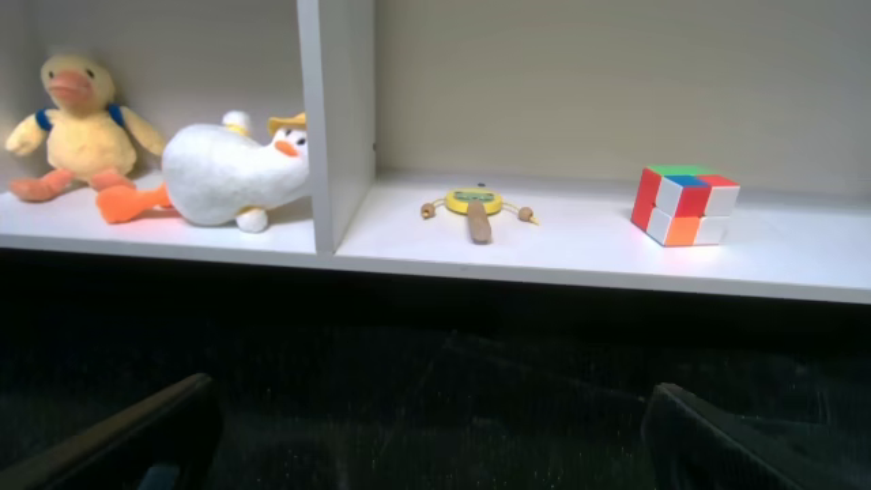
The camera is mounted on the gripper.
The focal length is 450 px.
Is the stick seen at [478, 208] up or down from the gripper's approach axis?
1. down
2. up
1
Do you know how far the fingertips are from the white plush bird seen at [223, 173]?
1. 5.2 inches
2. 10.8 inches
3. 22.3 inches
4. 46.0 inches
2
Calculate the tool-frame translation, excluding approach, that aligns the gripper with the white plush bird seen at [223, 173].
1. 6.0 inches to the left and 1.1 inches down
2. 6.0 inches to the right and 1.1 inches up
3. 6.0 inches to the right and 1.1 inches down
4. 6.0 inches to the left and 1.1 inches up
1
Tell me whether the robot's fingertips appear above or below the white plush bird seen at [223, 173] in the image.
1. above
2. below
2
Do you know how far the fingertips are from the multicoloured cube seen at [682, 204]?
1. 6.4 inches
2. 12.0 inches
2
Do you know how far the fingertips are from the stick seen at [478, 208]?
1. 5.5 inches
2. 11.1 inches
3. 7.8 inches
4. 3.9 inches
2
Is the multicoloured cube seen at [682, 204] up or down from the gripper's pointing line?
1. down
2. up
1
